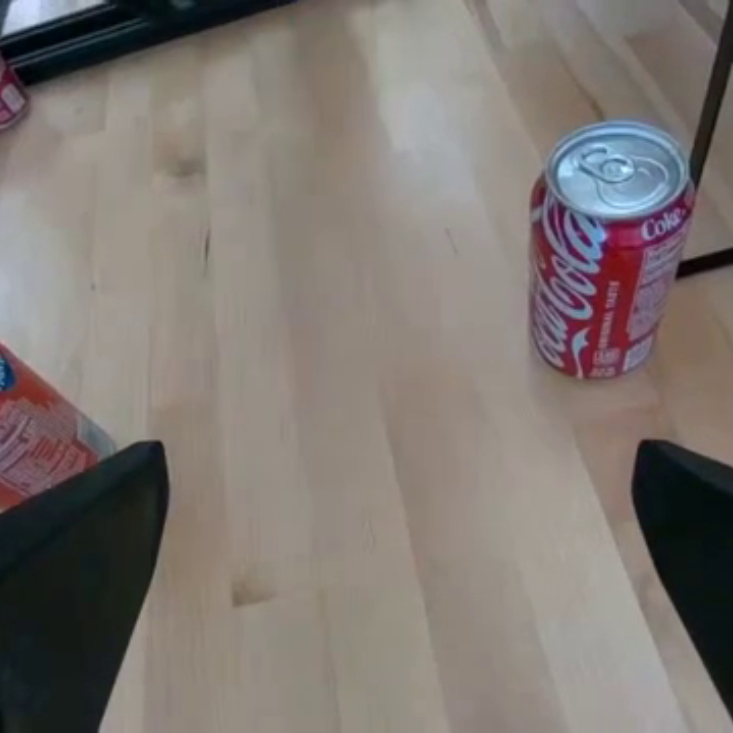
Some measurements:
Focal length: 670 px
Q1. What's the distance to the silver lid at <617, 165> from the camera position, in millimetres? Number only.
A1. 266

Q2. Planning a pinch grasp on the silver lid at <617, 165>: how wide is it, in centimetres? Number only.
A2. 5.3

